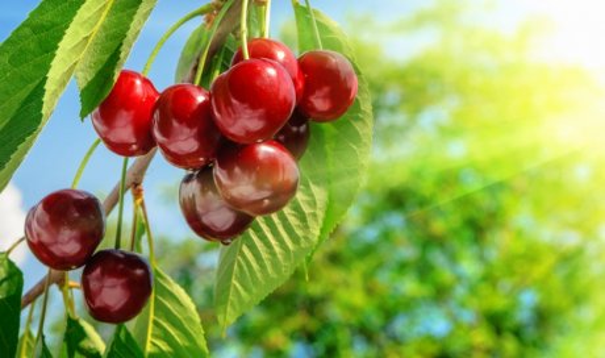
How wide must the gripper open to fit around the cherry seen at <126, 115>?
Approximately 23 mm.
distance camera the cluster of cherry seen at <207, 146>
Approximately 376 mm.
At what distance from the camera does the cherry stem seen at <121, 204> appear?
Approximately 433 mm.
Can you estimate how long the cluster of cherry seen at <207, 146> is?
Approximately 99 mm.
